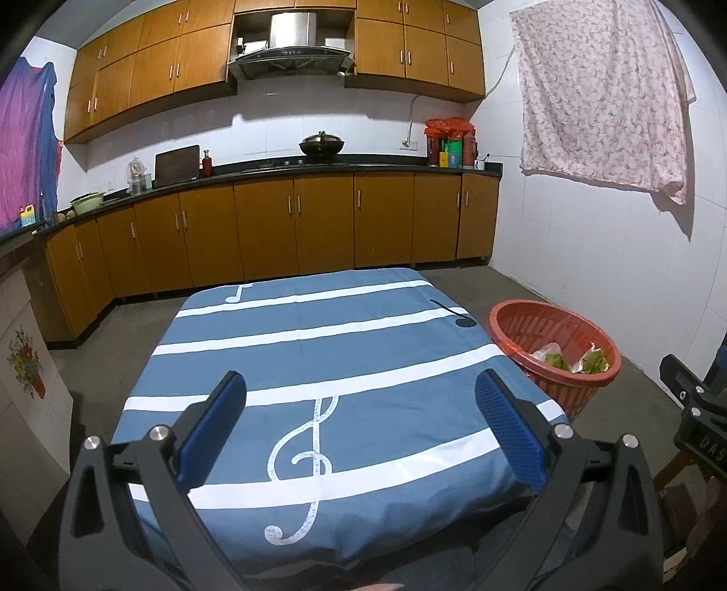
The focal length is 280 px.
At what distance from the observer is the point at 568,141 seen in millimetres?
1127

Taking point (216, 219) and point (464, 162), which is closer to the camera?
point (216, 219)

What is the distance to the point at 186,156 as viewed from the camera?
66.11 inches

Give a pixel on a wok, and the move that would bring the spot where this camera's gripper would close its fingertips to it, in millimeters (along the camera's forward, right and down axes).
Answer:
(321, 147), offset (1517, -274, -1027)

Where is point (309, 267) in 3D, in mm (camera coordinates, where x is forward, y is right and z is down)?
(1821, -358, -195)

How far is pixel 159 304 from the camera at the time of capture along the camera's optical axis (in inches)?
62.79

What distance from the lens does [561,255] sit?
1.420m

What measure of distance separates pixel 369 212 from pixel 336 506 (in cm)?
173.3

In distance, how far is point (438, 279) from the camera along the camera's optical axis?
6.297ft

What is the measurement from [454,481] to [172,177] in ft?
8.053

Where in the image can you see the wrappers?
(573, 362)

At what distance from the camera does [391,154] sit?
2127 millimetres

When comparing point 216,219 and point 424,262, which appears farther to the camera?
point 424,262

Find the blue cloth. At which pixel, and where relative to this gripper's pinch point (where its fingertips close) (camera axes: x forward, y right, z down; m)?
(318, 378), offset (0.210, -0.056, 0.068)

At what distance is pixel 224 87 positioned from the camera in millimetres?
1394

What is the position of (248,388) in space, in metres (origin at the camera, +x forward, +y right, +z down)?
(0.315, -0.144, 0.114)

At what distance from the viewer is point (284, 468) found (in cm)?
21.9

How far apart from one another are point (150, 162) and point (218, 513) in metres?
2.567

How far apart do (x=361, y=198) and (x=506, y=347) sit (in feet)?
4.994

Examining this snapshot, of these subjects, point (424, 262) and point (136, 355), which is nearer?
point (136, 355)
